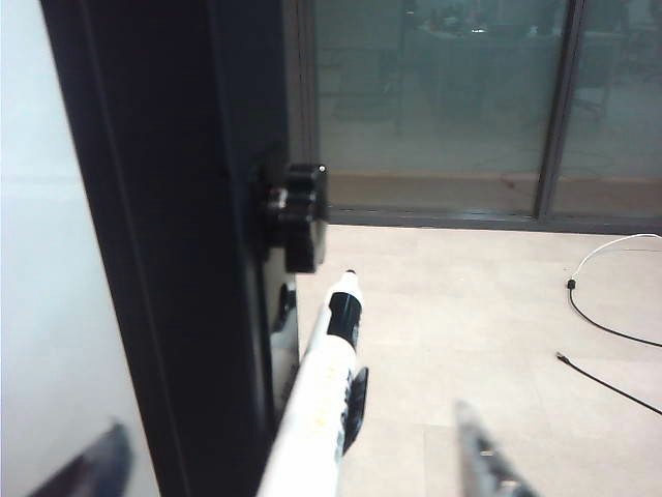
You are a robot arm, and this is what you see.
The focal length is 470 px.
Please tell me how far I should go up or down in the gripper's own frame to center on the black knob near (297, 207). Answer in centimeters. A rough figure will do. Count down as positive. -4
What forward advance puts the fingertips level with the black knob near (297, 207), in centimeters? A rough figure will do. 2
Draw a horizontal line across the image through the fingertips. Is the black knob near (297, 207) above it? yes
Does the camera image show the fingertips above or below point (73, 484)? above
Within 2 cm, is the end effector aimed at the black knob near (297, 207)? no
